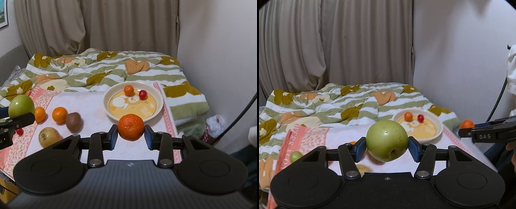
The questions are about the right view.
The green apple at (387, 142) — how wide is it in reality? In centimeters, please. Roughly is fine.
5 cm
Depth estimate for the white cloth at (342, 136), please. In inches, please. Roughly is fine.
16 in
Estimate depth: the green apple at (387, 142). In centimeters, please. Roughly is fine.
12 cm
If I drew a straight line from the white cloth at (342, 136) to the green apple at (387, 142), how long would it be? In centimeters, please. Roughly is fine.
34 cm
